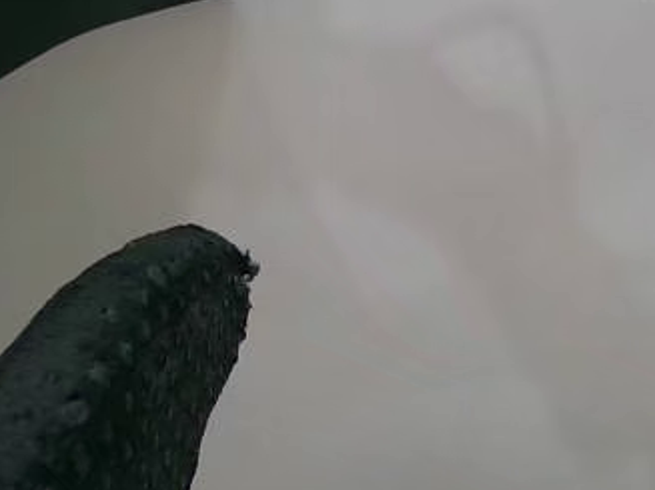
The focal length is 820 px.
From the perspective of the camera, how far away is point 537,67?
46.7 cm

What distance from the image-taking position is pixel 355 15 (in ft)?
1.582

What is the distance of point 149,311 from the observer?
0.078 meters

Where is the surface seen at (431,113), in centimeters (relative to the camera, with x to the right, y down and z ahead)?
(6.5, -8.3, 50.4)

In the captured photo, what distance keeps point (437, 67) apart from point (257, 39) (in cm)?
11.3

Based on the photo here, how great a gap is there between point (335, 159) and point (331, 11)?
100 mm

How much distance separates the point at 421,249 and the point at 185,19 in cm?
21.4

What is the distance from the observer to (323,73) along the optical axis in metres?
0.508

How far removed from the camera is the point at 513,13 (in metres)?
0.453

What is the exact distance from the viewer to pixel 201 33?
51.3 centimetres

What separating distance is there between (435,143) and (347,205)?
0.078 metres

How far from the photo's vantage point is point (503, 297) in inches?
22.26

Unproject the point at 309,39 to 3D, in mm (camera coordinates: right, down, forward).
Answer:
(-11, -126, 498)

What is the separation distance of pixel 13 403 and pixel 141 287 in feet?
0.053

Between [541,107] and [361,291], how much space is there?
19.2 centimetres

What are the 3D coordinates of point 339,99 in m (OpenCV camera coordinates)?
(0.008, -0.092, 0.515)

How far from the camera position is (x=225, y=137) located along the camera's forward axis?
549mm

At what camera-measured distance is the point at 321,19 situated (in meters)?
0.489
